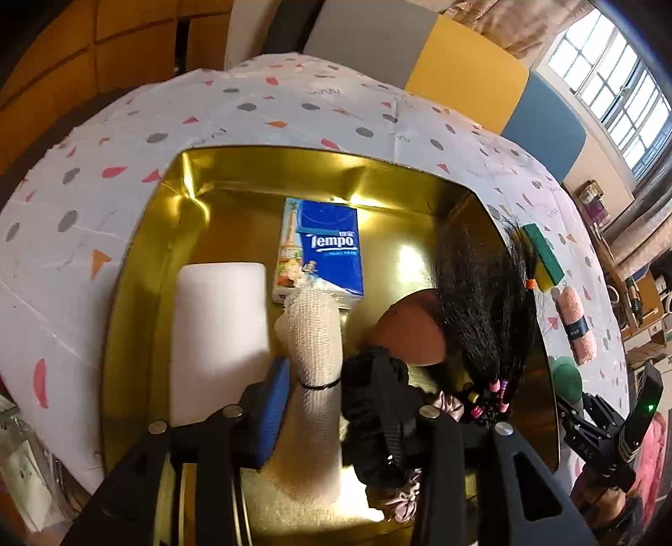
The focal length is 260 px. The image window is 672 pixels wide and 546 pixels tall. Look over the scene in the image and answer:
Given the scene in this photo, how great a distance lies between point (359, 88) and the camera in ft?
1.37

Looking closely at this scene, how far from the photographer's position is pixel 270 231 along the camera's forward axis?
19.7cm

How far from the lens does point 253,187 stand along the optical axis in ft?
0.68

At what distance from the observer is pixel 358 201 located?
0.23 meters

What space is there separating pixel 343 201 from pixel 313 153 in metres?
0.06

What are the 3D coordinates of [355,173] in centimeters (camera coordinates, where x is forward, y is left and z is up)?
(20.6, -2.2, 10.5)

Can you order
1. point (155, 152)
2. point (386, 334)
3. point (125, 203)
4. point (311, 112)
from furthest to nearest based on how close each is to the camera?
point (311, 112) → point (155, 152) → point (125, 203) → point (386, 334)

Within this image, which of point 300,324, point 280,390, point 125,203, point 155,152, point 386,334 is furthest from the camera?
point 155,152

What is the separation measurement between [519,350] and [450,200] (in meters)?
0.17

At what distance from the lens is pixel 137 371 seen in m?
0.11

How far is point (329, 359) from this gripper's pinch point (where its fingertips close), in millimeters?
16

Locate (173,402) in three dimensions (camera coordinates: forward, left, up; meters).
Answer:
(0.110, 0.083, -0.057)

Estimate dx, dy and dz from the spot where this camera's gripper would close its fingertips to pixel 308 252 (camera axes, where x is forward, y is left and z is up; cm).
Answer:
(2.3, 1.3, 5.9)

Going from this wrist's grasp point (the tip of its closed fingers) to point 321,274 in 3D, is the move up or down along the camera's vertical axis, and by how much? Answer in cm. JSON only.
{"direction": "up", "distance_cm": 4.6}

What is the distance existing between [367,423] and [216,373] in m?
0.08

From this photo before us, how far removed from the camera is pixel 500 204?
0.35 m

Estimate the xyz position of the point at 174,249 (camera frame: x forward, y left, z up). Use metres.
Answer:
(0.168, 0.118, 0.033)

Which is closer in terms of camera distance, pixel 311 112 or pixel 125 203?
pixel 125 203

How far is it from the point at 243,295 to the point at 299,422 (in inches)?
3.07

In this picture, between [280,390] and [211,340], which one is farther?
[211,340]

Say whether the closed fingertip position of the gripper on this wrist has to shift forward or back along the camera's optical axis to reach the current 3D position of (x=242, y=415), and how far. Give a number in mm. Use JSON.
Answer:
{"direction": "back", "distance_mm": 56}

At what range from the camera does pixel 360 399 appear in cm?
12.7

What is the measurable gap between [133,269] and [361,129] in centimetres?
34.6

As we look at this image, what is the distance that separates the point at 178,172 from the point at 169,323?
0.11 meters

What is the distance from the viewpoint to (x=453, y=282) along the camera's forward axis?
13.5 cm

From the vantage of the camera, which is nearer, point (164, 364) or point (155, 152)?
point (164, 364)

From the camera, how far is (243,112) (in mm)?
283
